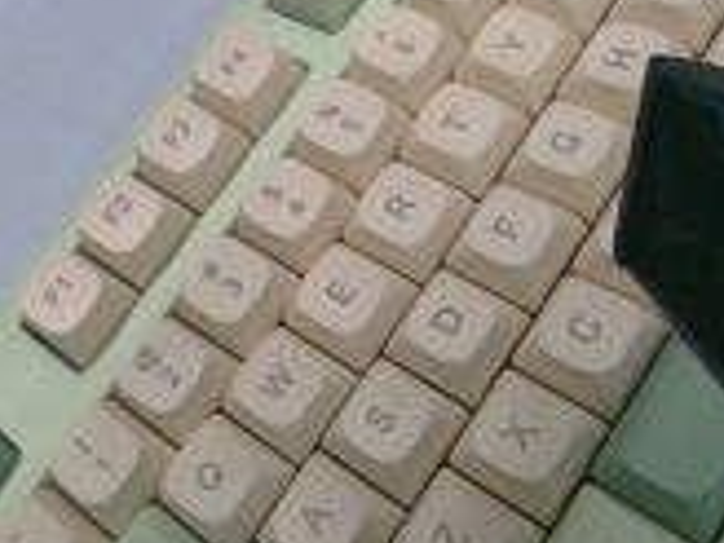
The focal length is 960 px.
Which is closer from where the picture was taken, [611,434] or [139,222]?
[611,434]

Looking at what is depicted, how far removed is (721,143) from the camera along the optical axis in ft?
0.30

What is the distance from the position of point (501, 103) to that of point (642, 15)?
30 mm

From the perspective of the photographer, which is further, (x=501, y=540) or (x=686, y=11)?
(x=686, y=11)

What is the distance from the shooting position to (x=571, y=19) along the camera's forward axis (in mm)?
182

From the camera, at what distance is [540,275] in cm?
16.3

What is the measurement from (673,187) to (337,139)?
0.09 meters

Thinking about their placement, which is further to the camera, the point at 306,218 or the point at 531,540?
the point at 306,218

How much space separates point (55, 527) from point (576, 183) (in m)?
0.10

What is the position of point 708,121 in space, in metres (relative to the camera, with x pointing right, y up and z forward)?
(0.032, 0.014, 0.094)

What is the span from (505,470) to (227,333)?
0.172 ft

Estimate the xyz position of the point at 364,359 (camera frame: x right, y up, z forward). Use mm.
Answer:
(0, -15, 166)

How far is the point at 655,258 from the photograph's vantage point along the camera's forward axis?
104 millimetres

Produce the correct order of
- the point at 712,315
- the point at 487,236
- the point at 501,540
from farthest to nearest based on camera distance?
the point at 487,236 > the point at 501,540 > the point at 712,315

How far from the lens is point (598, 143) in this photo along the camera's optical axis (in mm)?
167

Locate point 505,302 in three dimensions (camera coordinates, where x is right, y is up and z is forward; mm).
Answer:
(23, -5, 164)

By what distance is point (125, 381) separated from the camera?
0.17 m

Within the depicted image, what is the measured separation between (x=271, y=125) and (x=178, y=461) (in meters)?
0.07

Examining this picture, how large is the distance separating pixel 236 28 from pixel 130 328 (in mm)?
64

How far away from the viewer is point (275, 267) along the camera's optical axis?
0.17 metres

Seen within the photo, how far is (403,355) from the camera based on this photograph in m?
0.16

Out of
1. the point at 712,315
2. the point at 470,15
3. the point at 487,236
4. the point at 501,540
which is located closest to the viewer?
the point at 712,315

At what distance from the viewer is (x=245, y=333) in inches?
6.68
